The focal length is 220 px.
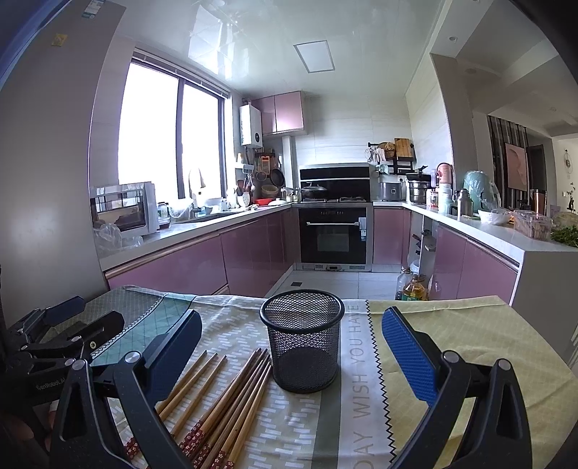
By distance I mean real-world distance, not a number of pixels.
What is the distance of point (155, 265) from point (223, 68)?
2.05m

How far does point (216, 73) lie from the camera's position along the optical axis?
65.54 inches

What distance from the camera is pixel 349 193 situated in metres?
2.59

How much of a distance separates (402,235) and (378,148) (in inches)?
45.30

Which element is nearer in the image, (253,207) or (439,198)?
(439,198)

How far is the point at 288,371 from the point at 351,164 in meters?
2.73

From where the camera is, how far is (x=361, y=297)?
186.3 cm

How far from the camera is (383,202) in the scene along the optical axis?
2236 millimetres

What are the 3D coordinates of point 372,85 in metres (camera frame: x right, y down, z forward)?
(1.012, -2.008, 2.016)

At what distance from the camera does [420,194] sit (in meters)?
1.77

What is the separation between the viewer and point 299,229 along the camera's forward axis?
2.50 m

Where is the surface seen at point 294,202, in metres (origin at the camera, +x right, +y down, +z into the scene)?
(0.052, -0.538, 2.496)

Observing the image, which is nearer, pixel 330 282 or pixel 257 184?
pixel 330 282

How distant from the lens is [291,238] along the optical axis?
8.294 ft

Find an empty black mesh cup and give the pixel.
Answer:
(302, 342)

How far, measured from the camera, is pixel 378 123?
2.38 meters

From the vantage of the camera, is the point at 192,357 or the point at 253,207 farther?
the point at 253,207

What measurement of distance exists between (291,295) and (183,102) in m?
2.16
